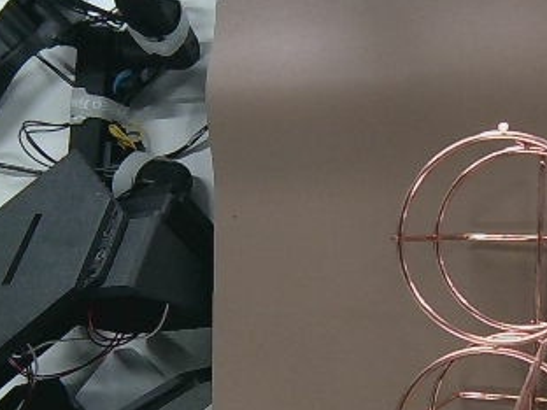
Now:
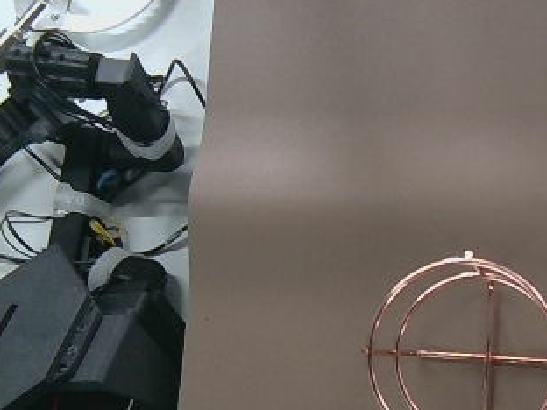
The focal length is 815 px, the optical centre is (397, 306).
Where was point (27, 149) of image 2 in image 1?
[38, 56]
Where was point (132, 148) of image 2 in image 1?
[145, 44]
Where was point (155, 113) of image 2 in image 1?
[165, 3]
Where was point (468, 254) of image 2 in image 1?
[504, 127]
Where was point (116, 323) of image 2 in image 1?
[143, 226]
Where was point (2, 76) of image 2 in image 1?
out of view
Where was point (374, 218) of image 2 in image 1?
[404, 96]
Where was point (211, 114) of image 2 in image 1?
out of view
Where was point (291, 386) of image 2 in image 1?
[328, 280]
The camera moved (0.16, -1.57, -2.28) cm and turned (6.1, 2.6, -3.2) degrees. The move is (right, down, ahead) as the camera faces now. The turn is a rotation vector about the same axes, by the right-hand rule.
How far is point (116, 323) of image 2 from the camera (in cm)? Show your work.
In image 1: (143, 226)
Lens distortion: small
With the camera's turn undone = (143, 226) rotated by (-6.1, -2.6, 3.2) degrees = (106, 297)
Parallax in y = 297 - 323 = -26 px
Pixels from centre = 297 - 306 = -9 px
Depth = (focal length × move down - pixels from centre × move ahead) / parallax = (815 × (-1.57) - (-9) × (-2.28)) / (-26) = (-1279.55 - 20.52) / (-26) = -1300.07 / (-26) = 50.0 cm
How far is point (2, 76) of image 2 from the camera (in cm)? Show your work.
In image 1: out of view, so can't triangulate
Depth ≈ 66.2 cm
